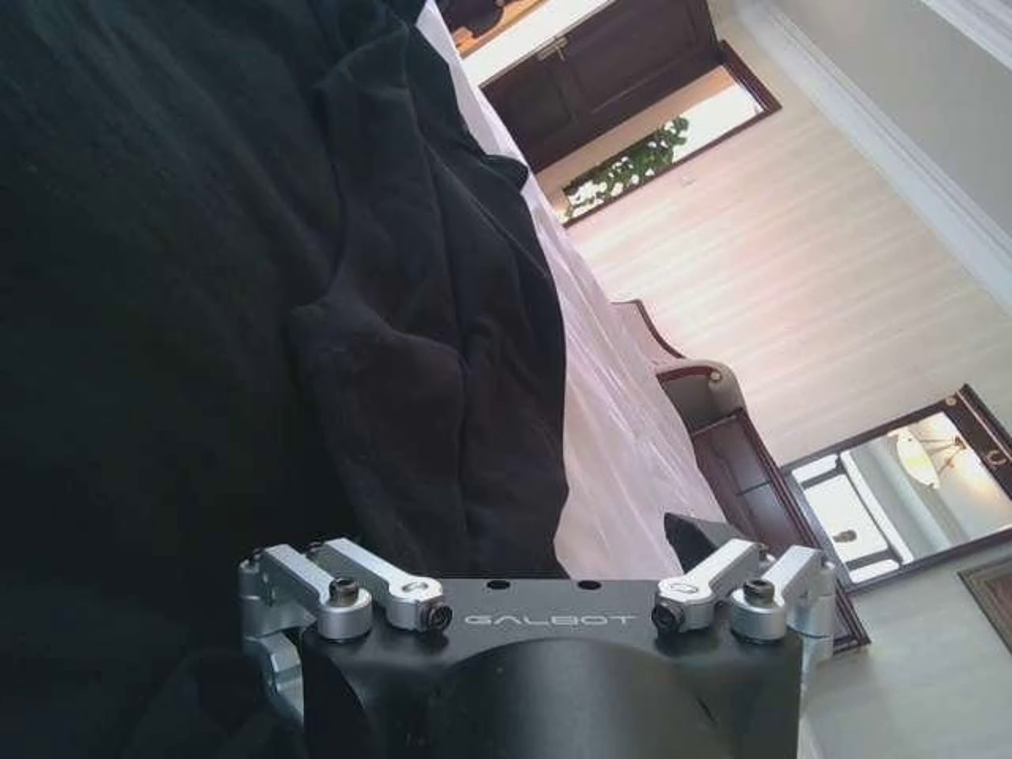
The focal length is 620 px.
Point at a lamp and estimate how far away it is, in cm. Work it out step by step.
Location: (914, 451)
Edge pixels: (923, 484), (931, 441)
Apparent span = √((931 − 923)² + (484 − 441)²) = 44 px
Real span ≈ 22.3 cm
Distance from the camera = focal length × real span ÷ apparent span = 620 × 22.3 ÷ 44 = 314.2 cm
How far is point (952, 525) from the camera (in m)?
2.88
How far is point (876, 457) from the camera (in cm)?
313.4
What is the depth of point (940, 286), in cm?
336.6
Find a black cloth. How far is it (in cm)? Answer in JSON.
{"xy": [282, 328], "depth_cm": 19.9}
